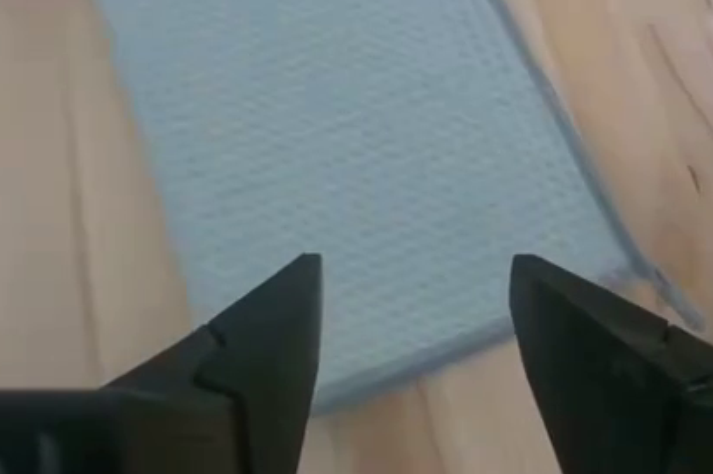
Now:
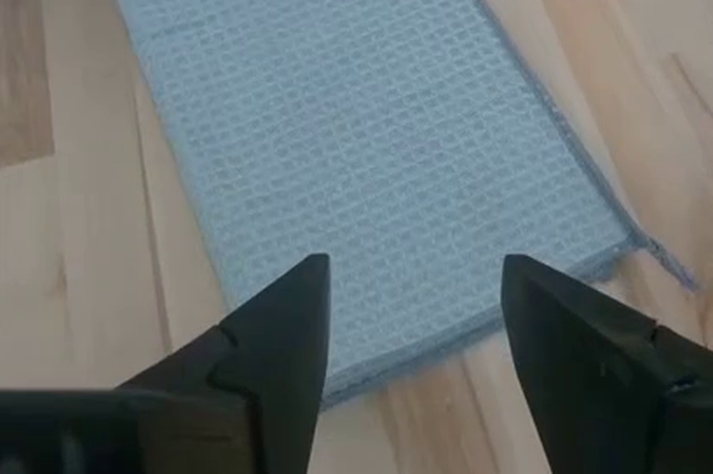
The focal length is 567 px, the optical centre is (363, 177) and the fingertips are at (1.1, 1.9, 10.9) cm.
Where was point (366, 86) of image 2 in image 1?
[357, 71]
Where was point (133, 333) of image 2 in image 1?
[49, 306]
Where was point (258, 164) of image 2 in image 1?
[232, 151]
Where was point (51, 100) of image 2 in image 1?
out of view
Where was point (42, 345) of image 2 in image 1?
out of view
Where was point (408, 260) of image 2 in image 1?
[391, 269]
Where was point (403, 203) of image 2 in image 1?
[390, 205]
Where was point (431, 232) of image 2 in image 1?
[417, 240]
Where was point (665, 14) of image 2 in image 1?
out of view
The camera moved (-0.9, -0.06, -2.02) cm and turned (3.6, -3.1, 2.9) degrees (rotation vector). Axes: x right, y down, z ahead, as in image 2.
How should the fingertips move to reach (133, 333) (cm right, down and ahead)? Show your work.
In image 1: (49, 306)
Lens distortion: small
Without the rotation = (49, 306) rotated by (-3.6, 3.1, -2.9) degrees = (91, 355)
Shift in x = 91 - 133 = -42 px
Pixels from centre = 91 - 363 = -272 px
Depth = (focal length × move right - pixels from centre × move ahead) / shift = (567 × (-0.9) - (-272) × (-2.02)) / (-42) = (-510.3 - 549.44) / (-42) = -1059.74 / (-42) = 25.2 cm
Right of the camera = (x - centre x) × depth / focal length = (133 - 363) × 25.2 / 567 = -10.2 cm
Down from the camera = (y - centre y) × depth / focal length = (333 - 177) × 25.2 / 567 = 6.9 cm
Offset = (right, down, depth) - fingertips = (-10.2, 6.9, 25.2) - (1.1, 1.9, 10.9) = (-11.3, 5.0, 14.3) cm
Between the fingers? no
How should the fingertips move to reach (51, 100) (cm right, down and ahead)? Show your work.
In image 1: out of view, so can't triangulate
Estimated depth ≈ 29.0 cm
Right of the camera ≈ -16.1 cm
Down from the camera ≈ -4.0 cm
Offset = (right, down, depth) - fingertips = (-16.1, -4.0, 29.0) - (1.1, 1.9, 10.9) = (-17.2, -5.9, 18.1) cm
Between the fingers? no
